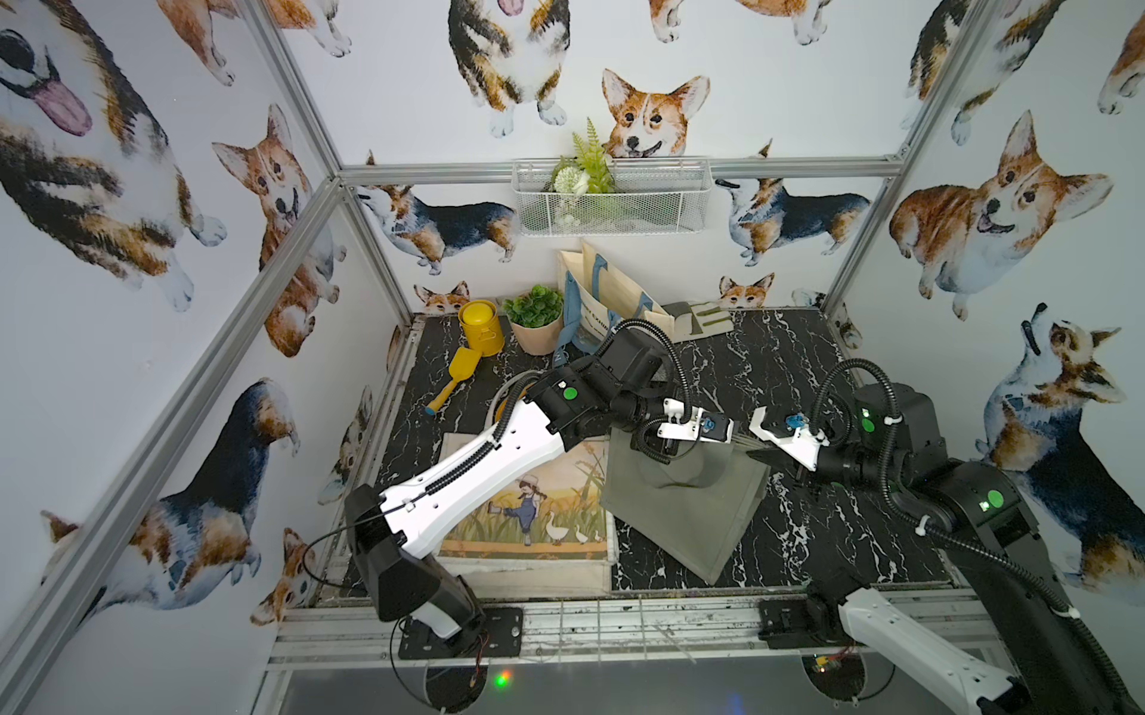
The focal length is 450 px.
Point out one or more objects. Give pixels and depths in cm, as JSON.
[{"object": "white Monet canvas bag", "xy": [592, 574], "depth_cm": 79.8}, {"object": "green succulent plant", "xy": [541, 306], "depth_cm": 105.0}, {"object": "pink flower pot", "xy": [539, 341], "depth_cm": 109.1}]
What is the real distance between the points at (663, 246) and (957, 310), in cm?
61.8
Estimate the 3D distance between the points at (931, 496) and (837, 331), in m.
0.927
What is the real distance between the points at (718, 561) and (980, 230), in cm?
74.7
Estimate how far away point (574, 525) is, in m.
0.829
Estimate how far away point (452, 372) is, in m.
1.107
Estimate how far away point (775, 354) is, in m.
1.149
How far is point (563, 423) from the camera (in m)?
0.466
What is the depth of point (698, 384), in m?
1.091
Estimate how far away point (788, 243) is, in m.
1.122
